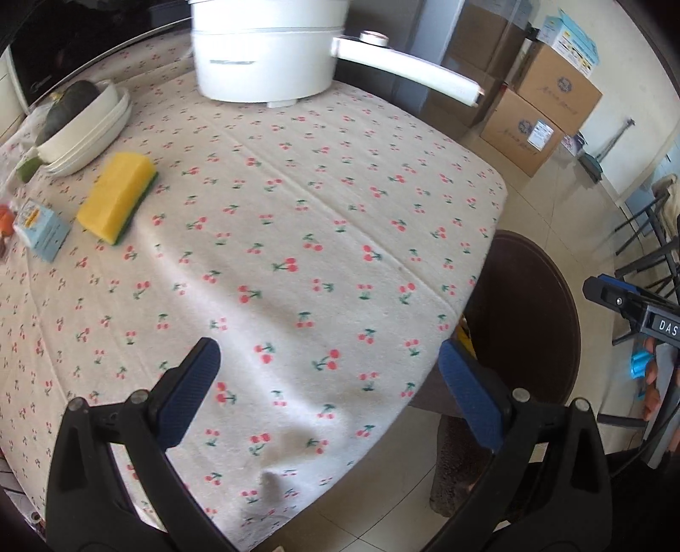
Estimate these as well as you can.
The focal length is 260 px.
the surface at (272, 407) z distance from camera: 15.1 centimetres
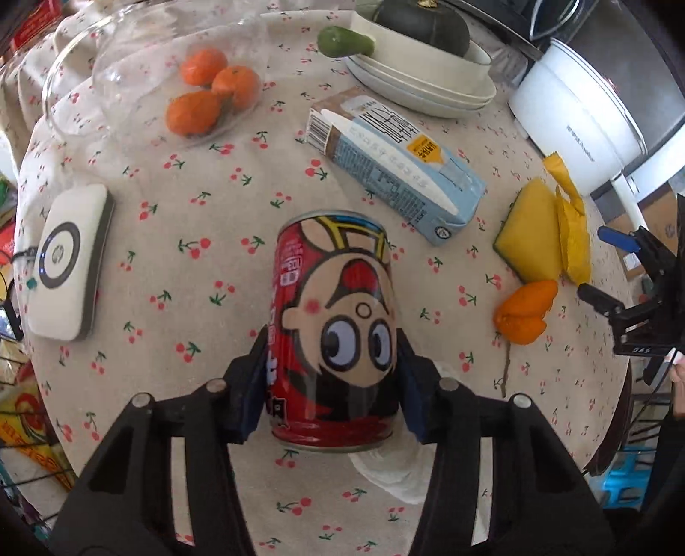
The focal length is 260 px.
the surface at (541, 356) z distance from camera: 15.8 centimetres
